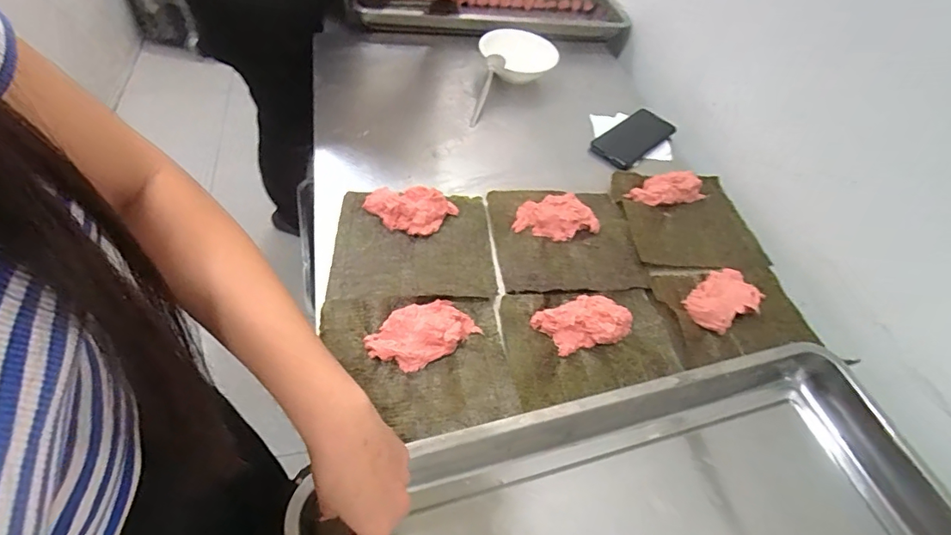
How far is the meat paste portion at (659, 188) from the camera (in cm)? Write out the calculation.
Edge pixels: (624, 194), (702, 184)
True size: about 11.9 cm
Size in the image = sqrt((702 - 624)^2 + (194 - 184)^2) = 79 px
Focal length: about 490 px
Depth = focal length * true size / size in the image = 490 * 11.9 / 79 = 73.8 cm
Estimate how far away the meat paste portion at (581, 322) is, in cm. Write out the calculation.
Edge pixels: (537, 331), (626, 307)
True size: about 10.7 cm
Size in the image = sqrt((626 - 537)^2 + (331 - 307)^2) = 92 px
Depth = focal length * true size / size in the image = 490 * 10.7 / 92 = 57.0 cm
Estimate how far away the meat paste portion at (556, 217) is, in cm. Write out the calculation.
Edge pixels: (511, 228), (598, 220)
True size: about 12.2 cm
Size in the image = sqrt((598 - 511)^2 + (228 - 220)^2) = 87 px
Depth = focal length * true size / size in the image = 490 * 12.2 / 87 = 68.7 cm
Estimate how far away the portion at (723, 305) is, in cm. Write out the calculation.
Edge pixels: (695, 323), (743, 276)
True size: about 8.5 cm
Size in the image = sqrt((743 - 695)^2 + (323 - 276)^2) = 67 px
Depth = focal length * true size / size in the image = 490 * 8.5 / 67 = 62.2 cm
